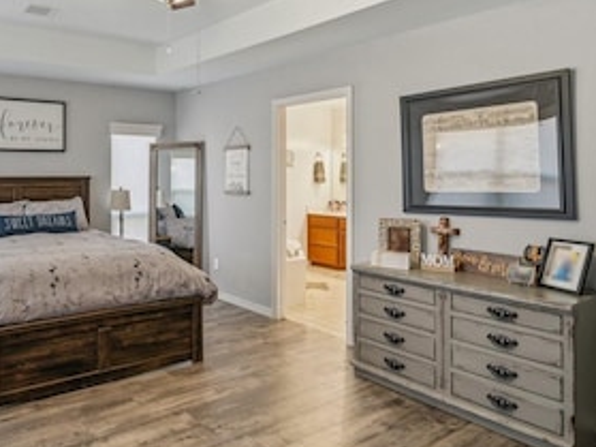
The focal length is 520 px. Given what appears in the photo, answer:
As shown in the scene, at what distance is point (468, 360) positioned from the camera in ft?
11.1

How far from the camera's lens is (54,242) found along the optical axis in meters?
4.15

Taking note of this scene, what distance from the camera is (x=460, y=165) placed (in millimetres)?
3864

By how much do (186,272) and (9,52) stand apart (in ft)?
8.38

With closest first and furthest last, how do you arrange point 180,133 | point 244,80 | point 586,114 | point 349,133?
point 586,114 < point 349,133 < point 244,80 < point 180,133

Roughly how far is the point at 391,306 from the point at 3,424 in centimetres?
252

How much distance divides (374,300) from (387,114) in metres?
1.44

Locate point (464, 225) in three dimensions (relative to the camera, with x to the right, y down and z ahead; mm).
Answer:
(1033, -14, 3911)

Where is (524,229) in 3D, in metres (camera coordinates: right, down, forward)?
(1.29, 0.01, 3.65)

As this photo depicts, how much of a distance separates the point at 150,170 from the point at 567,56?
4.36 metres

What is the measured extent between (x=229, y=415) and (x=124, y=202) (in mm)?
3325

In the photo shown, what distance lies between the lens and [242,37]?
13.9 feet

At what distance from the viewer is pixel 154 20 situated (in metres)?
4.21

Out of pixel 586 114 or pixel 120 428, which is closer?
pixel 120 428

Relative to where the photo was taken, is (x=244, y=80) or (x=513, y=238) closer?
(x=513, y=238)

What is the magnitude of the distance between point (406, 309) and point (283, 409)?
40.3 inches

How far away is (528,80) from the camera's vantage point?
3522mm

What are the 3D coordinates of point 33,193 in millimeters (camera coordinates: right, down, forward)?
(-2876, -317, 5081)

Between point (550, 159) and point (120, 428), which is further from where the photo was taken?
point (550, 159)

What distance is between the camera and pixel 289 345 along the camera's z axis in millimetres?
4559

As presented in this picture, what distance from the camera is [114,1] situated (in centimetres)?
363

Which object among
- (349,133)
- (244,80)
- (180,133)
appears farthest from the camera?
(180,133)

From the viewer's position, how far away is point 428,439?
317cm
